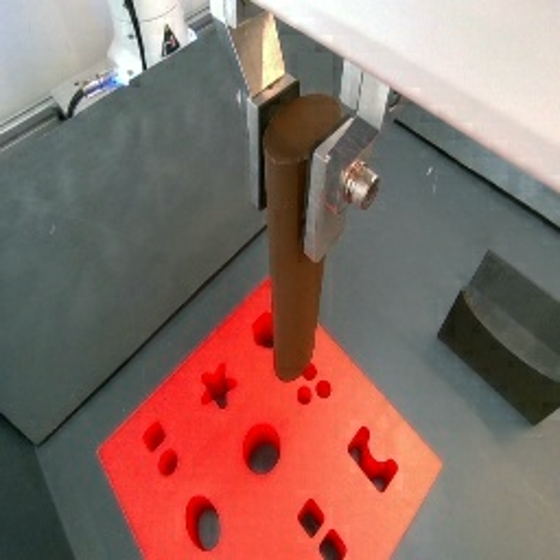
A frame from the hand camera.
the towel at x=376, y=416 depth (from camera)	no towel visible
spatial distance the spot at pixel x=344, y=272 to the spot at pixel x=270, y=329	13.1cm
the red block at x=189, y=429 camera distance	33.1cm
